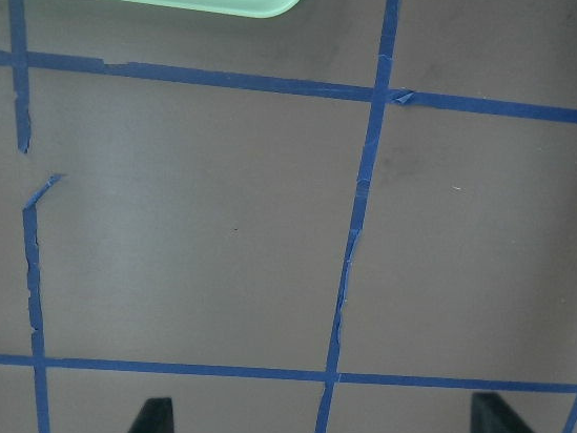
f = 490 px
From this vantage point, how far off is the surface at column 95, row 49? Answer: 12.7 inches, roughly.
Looking at this photo, what's the depth of the surface at column 8, row 204? Answer: Approximately 13.9 inches.
What's the range from the camera to the surface at column 231, row 243? Answer: It's about 14.8 inches away.
What's the z-distance of the surface at column 478, row 68 from the camera? Answer: That's 13.7 inches.
distance from camera to the surface at column 123, row 242? Answer: Close to 14.5 inches.
